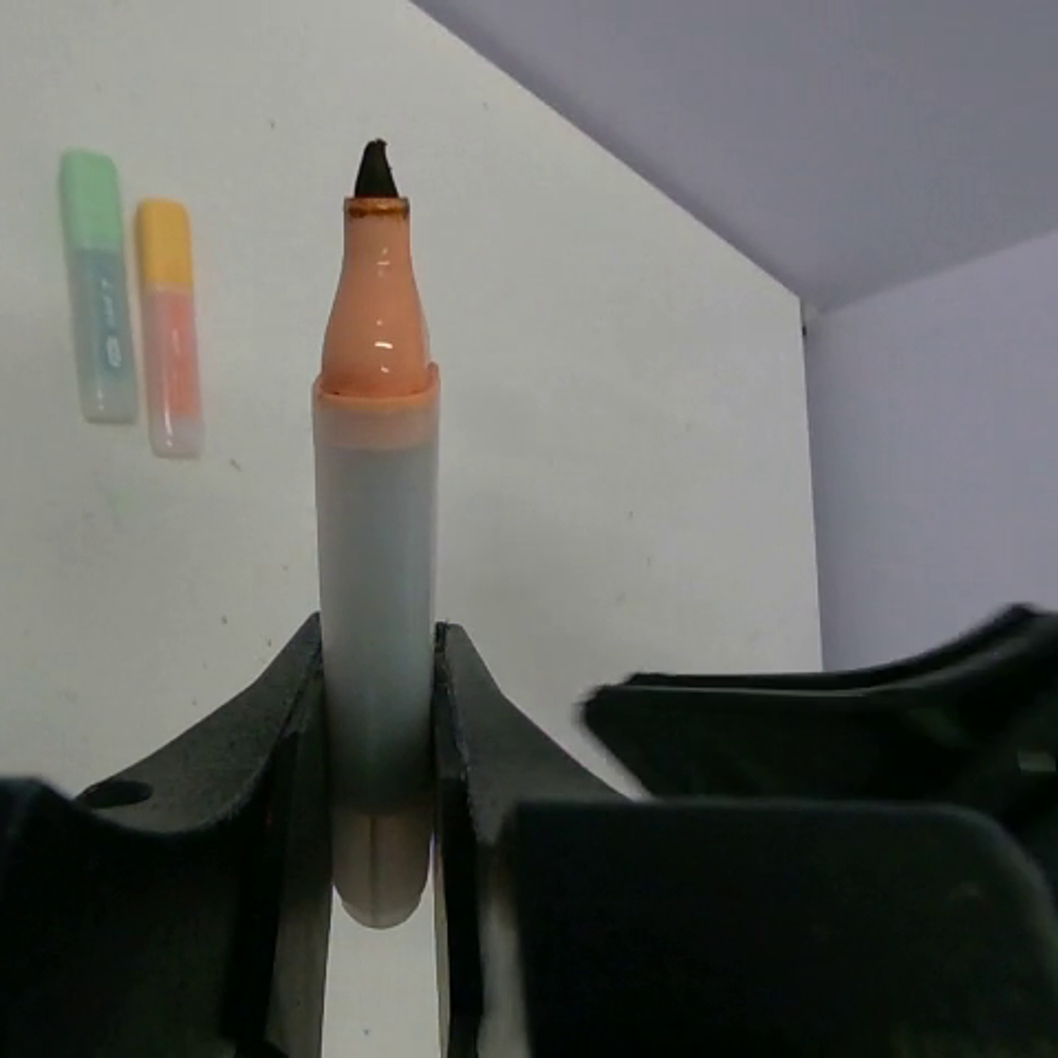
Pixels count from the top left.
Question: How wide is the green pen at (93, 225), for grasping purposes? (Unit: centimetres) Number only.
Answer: 2.4

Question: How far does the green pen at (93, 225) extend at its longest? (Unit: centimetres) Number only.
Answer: 11.9

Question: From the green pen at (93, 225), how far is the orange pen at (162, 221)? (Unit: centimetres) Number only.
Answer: 3.4

